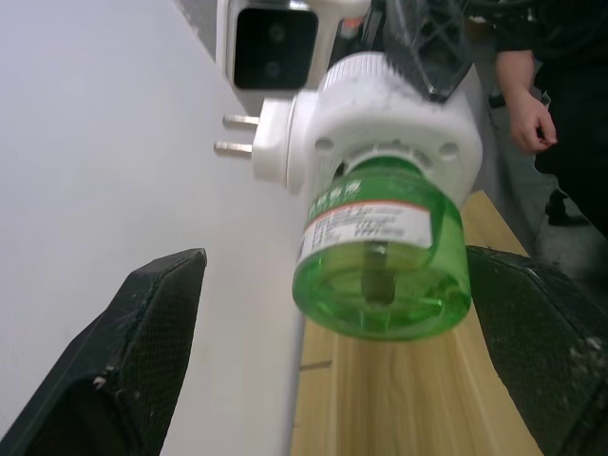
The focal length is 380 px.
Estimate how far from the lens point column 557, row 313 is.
6.6 cm.
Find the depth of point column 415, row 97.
10.0 cm.
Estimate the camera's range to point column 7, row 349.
23.2 cm.
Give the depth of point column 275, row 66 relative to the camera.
17.6 cm.
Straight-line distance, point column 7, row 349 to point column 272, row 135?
23.7 cm.
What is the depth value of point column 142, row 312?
6.7 cm.
